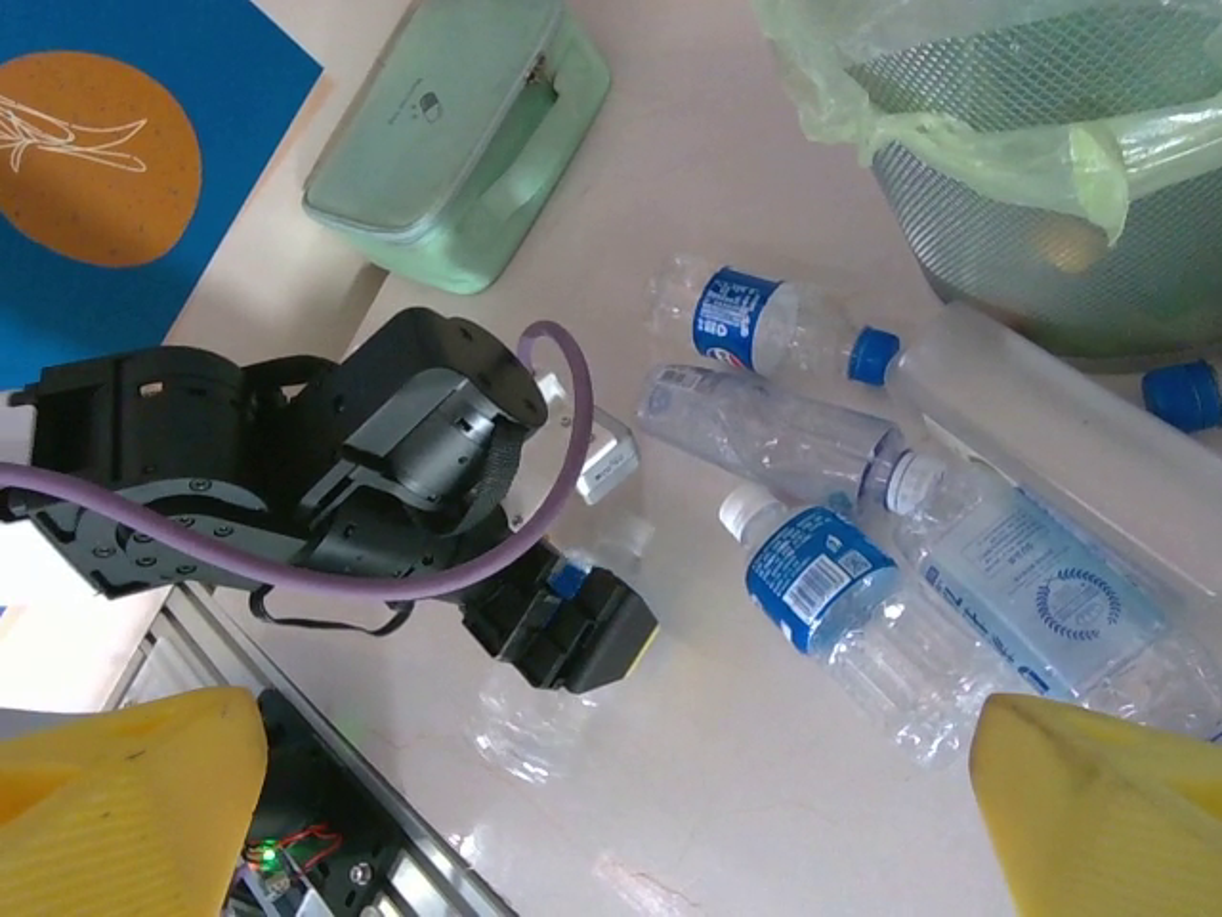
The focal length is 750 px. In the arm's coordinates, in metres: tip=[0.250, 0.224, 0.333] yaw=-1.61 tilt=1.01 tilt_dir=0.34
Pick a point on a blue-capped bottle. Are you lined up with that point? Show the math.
Blue-capped bottle: pixel (753, 323)
Where the gripper would land if lowered straight down: (963, 791)
Offset right in the image ≈ -0.062 m
Offset up in the image ≈ 0.244 m
Image right, in the arm's axes = (cos(yaw), sin(yaw)) = (cos(-1.61), sin(-1.61)) = (-0.039, -0.999)
Image up, in the arm's axes = (-sin(yaw), cos(yaw)) = (0.999, -0.039)
Move = offset right × image right + offset up × image up = -0.062 × (-0.039, -0.999) + 0.244 × (0.999, -0.039) = (0.246, 0.052) m
New position = tip + move = (0.250, 0.224) + (0.246, 0.052) = (0.496, 0.276) m
Length of the move = √(0.246² + 0.052²) = 0.251 m
Lined up (within 0.02 m)? 0.251 ≥ 0.02, so no
